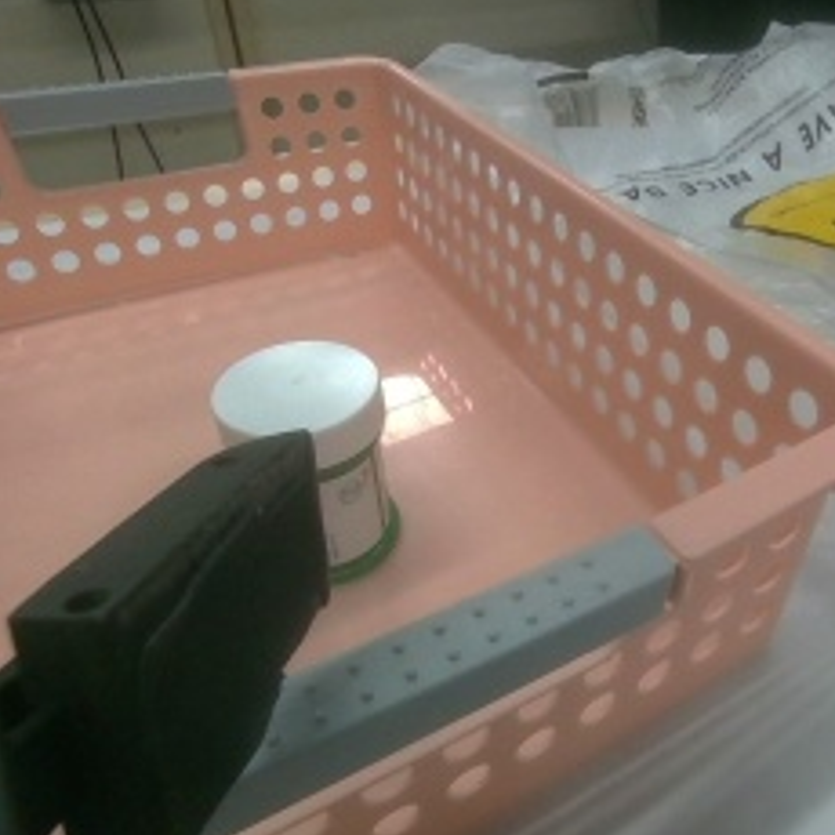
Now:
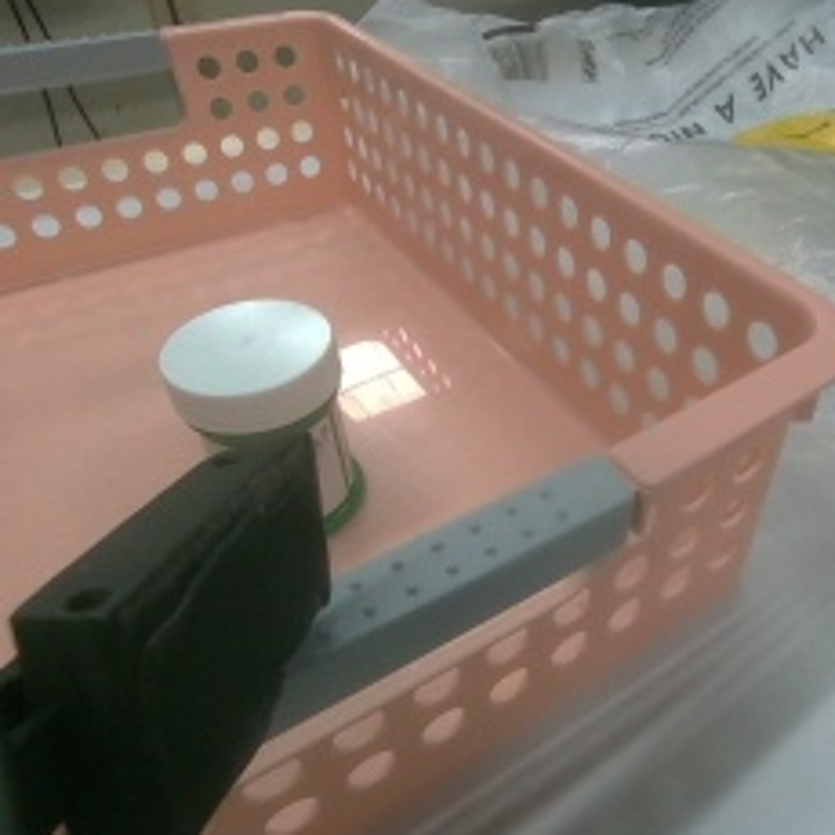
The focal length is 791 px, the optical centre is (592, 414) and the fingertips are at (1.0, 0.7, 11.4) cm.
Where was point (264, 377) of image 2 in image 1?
[311, 419]
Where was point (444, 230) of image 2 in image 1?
[490, 274]
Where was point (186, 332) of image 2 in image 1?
[240, 369]
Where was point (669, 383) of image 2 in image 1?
[708, 442]
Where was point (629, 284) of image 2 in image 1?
[672, 343]
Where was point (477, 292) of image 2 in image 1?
[519, 337]
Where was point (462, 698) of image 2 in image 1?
[490, 755]
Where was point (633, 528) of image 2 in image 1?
[669, 598]
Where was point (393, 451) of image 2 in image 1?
[429, 492]
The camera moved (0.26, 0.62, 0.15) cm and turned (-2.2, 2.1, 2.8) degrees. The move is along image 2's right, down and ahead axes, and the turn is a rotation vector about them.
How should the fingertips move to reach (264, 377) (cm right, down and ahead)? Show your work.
Same point in image 1: (311, 419)
Lens distortion: small
Without the rotation = (311, 419) rotated by (2.2, -2.1, -2.8) degrees = (278, 403)
Disparity in y = 403 − 377 = 26 px
Pixels from centre = 403 − 414 = -11 px
Depth = (focal length × move down − pixels from centre × move ahead) / disparity = (791 × 0.62 − (-11) × 0.15) / 26 = (490.42 − (-1.65)) / 26 = 492.07 / 26 = 18.9 cm
Right of the camera = (x − centre x) × depth / focal length = (264 − 592) × 18.9 / 791 = -7.8 cm
Down from the camera = (y − centre y) × depth / focal length = (377 − 414) × 18.9 / 791 = -0.9 cm
Offset = (right, down, depth) − fingertips = (-7.8, -0.9, 18.9) − (1.0, 0.7, 11.4) = (-8.8, -1.6, 7.5) cm
Is that point where the fingertips would close? no
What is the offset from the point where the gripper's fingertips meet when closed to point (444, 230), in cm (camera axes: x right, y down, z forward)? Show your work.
Same point in image 1: (490, 274)
Lens distortion: small
Without the rotation = (490, 274) rotated by (2.2, -2.1, -2.8) degrees = (452, 248)
Disparity in y = 248 − 230 = 18 px
Pixels from centre = 248 − 414 = -166 px
Depth = (focal length × move down − pixels from centre × move ahead) / disparity = (791 × 0.62 − (-166) × 0.15) / 18 = (490.42 − (-24.9)) / 18 = 515.32 / 18 = 28.6 cm
Right of the camera = (x − centre x) × depth / focal length = (444 − 592) × 28.6 / 791 = -5.4 cm
Down from the camera = (y − centre y) × depth / focal length = (230 − 414) × 28.6 / 791 = -6.7 cm
Offset = (right, down, depth) − fingertips = (-5.4, -6.7, 28.6) − (1.0, 0.7, 11.4) = (-6.4, -7.4, 17.2) cm
Is that point where the fingertips would close? no
